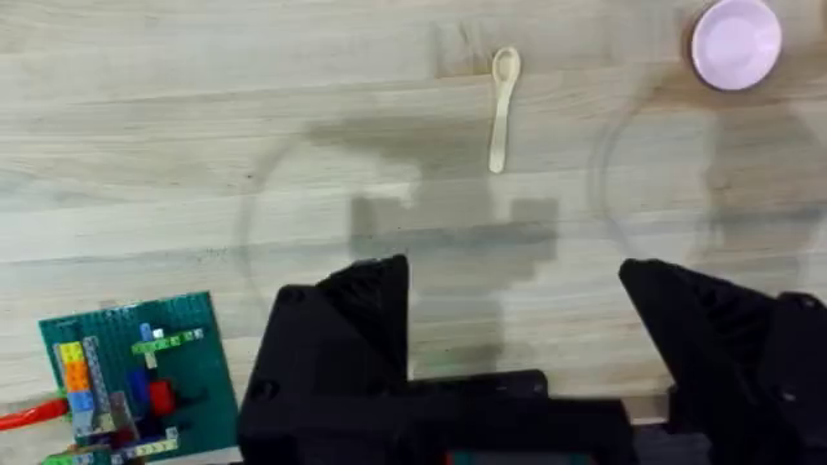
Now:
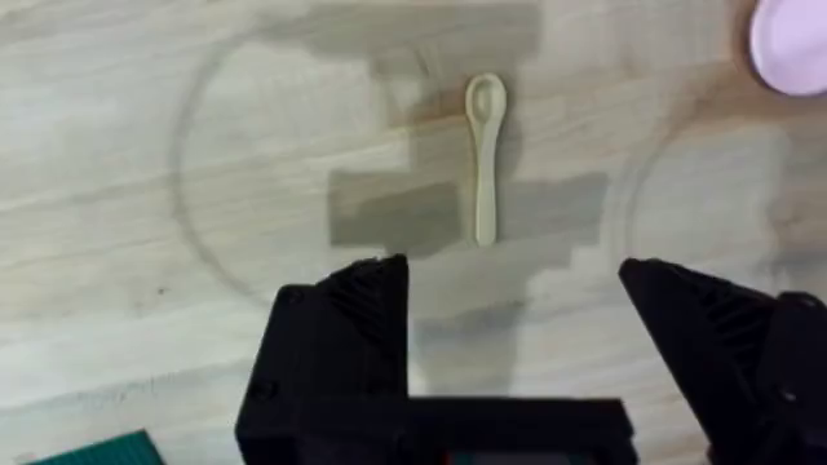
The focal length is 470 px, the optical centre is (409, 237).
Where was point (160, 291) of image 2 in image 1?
[249, 176]
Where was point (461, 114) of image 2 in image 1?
[488, 73]
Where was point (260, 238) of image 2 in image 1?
[330, 145]
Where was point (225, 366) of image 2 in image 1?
[285, 244]
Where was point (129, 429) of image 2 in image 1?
[197, 289]
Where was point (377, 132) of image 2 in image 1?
[427, 79]
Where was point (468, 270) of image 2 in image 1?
[479, 193]
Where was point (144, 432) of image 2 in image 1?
[208, 293]
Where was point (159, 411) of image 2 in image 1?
[225, 276]
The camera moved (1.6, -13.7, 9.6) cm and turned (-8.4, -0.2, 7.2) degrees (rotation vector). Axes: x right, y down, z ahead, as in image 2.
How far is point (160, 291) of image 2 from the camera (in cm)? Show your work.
In image 1: (249, 176)
Lens distortion: small
With the camera's turn undone = (249, 176) rotated by (8.4, 0.2, -7.2) degrees = (236, 126)
Shift in y = 126 − 291 = -165 px
Pixels from centre = 126 − 237 = -111 px
Depth = (focal length × move down − pixels from centre × move ahead) / shift = (470 × (-13.7) − (-111) × 9.6) / (-165) = (-6439 − (-1065.6)) / (-165) = -5373.4 / (-165) = 32.6 cm
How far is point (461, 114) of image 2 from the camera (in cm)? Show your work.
In image 1: (488, 73)
Lens distortion: small
With the camera's turn undone = (488, 73) rotated by (8.4, 0.2, -7.2) degrees = (468, -19)
Shift in y = -19 − 114 = -133 px
Pixels from centre = -19 − 237 = -256 px
Depth = (focal length × move down − pixels from centre × move ahead) / shift = (470 × (-13.7) − (-256) × 9.6) / (-133) = (-6439 − (-2457.6)) / (-133) = -3981.4 / (-133) = 29.9 cm
